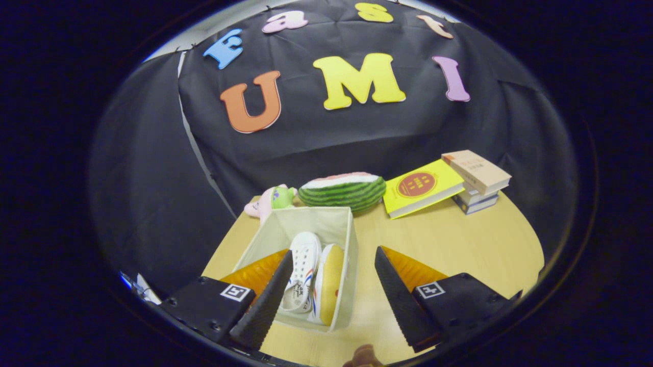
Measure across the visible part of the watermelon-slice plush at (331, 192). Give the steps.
Real size ≈ 27.2 cm
Opposite edges: (298, 192), (384, 192)
Size in the image = 384 − 298 = 86 px
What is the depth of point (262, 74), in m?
0.519
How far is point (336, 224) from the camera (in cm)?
34.4
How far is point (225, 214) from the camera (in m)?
0.762
